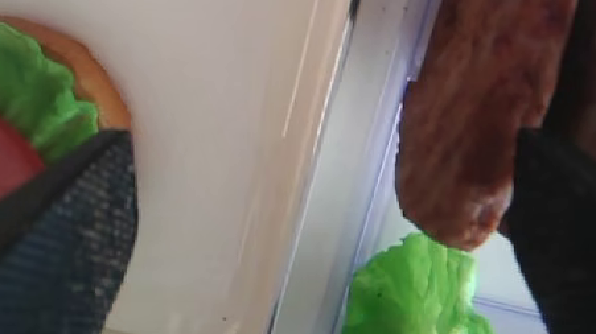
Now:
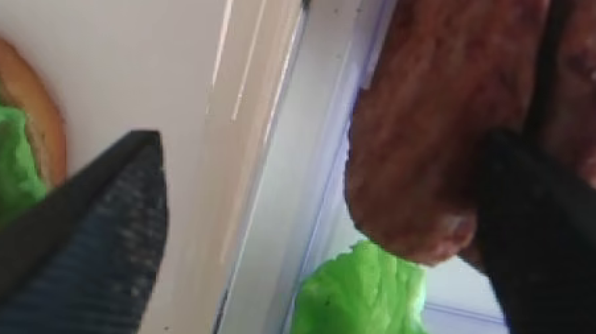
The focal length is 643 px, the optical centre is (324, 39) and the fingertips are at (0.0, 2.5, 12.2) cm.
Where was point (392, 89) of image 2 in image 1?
[437, 85]
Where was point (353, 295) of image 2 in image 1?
[404, 286]
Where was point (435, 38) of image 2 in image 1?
[473, 37]
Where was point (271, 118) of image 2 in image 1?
[324, 110]
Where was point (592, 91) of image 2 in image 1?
out of view
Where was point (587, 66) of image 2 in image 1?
out of view
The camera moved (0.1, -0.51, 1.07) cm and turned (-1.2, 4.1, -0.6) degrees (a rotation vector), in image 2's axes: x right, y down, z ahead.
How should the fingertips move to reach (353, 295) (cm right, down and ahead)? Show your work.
Match in image 1: (404, 286)
Lens distortion: small
With the camera's turn undone = (404, 286) rotated by (1.2, -4.1, 0.6) degrees = (355, 270)
Disparity in y = 270 - 295 = -25 px
Pixels from centre = 270 - 39 = 231 px
Depth = (focal length * move down - pixels from centre * move ahead) / disparity = (643 * (-0.51) - 231 * 1.07) / (-25) = (-327.93 - 247.17) / (-25) = -575.1 / (-25) = 23.0 cm
Right of the camera = (x - centre x) * depth / focal length = (353 - 324) * 23.0 / 643 = 1.0 cm
Down from the camera = (y - centre y) * depth / focal length = (295 - 39) * 23.0 / 643 = 9.2 cm
Offset = (right, down, depth) - fingertips = (1.0, 9.2, 23.0) - (0.0, 2.5, 12.2) = (1.0, 6.7, 10.8) cm
Would closing now pinch that exact spot? no
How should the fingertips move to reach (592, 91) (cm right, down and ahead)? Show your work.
Match in image 1: out of view, so can't triangulate
Depth ≈ 11.2 cm
Right of the camera = (x - centre x) * depth / focal length = (592 - 324) * 11.2 / 643 = 4.7 cm
Down from the camera = (y - centre y) * depth / focal length = (91 - 39) * 11.2 / 643 = 0.9 cm
Offset = (right, down, depth) - fingertips = (4.7, 0.9, 11.2) - (0.0, 2.5, 12.2) = (4.7, -1.6, -1.0) cm
Would closing now pinch that exact spot? no
